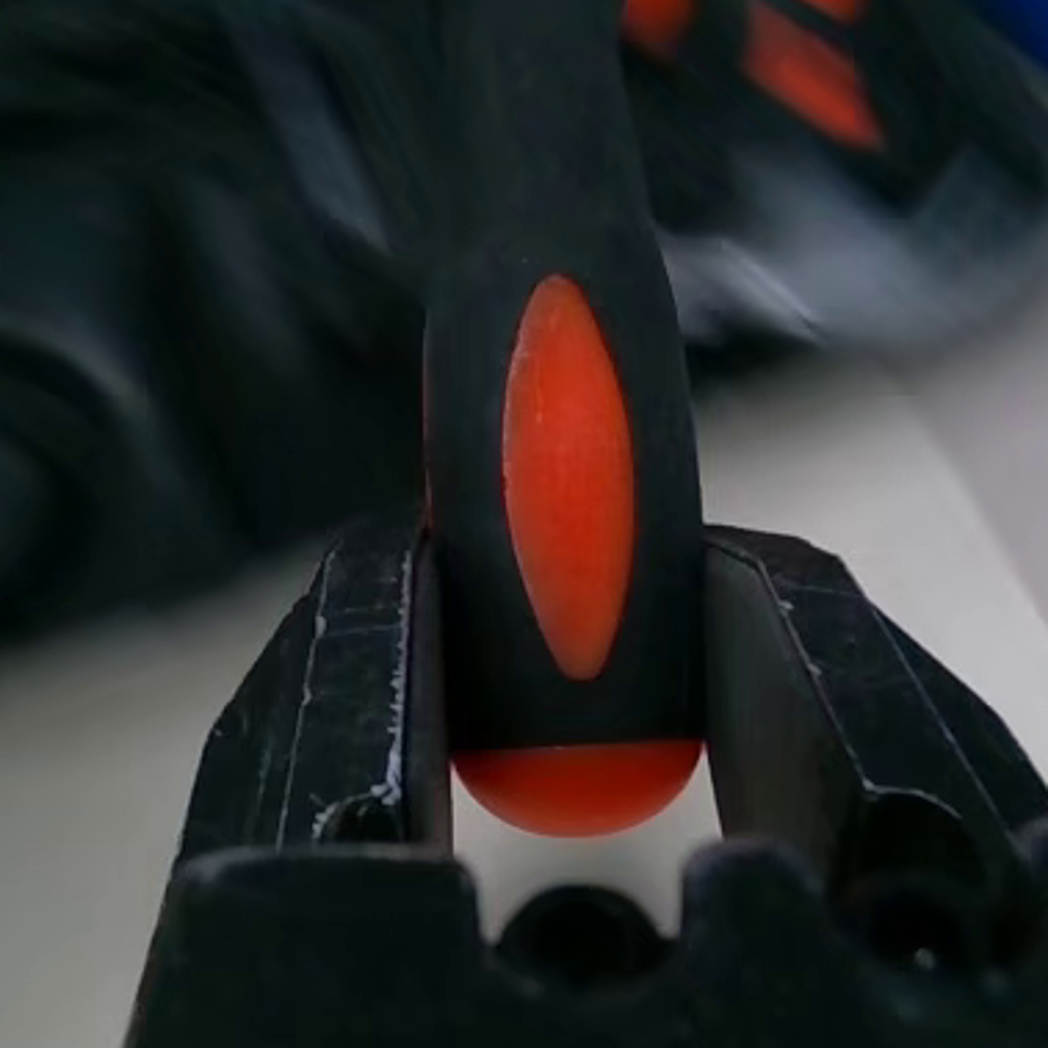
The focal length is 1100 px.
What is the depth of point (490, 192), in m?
0.108
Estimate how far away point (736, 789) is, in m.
0.089
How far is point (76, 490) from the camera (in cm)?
16.9
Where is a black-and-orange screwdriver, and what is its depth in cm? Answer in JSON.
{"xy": [557, 308], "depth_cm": 10.2}
